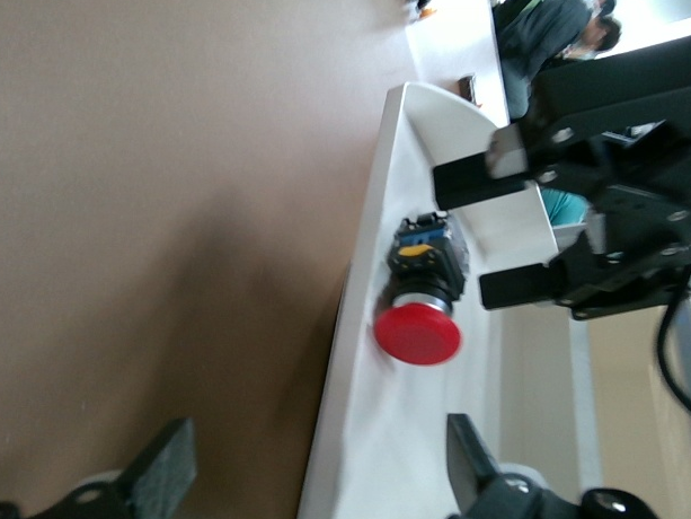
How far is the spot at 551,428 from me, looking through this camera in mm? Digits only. 315
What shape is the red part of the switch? It is round, like a mushroom cap.
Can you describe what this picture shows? A black gripper is near a white tray holding a red-capped switch, next to a plain brown surface.
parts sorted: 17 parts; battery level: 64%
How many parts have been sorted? 17 parts have been sorted.
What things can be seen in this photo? There is a push-button switch in a white tray, black gripper parts, a brown surface, and people in the background.
